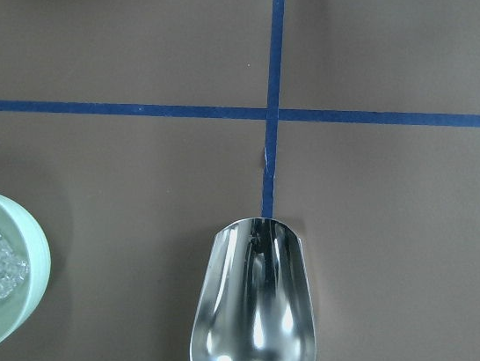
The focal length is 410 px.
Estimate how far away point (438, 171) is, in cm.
33.8
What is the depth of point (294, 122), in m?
0.350
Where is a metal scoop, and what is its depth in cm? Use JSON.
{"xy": [252, 339], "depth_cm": 32.4}
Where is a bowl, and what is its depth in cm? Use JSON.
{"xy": [18, 225], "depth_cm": 34.4}
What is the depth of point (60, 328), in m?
0.374
